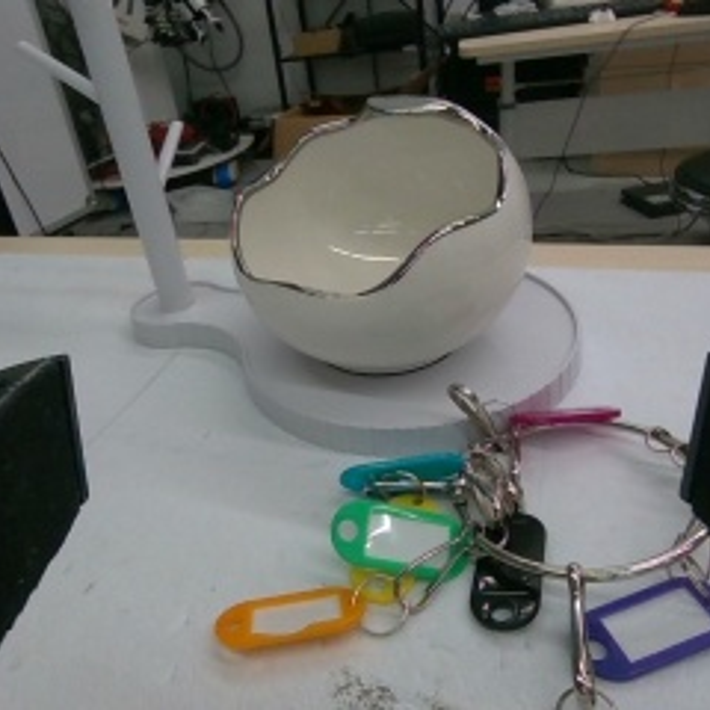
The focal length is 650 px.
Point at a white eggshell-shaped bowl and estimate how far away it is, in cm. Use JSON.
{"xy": [380, 229], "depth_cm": 33.6}
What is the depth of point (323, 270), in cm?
33.2
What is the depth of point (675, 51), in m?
1.923
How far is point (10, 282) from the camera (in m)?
0.502
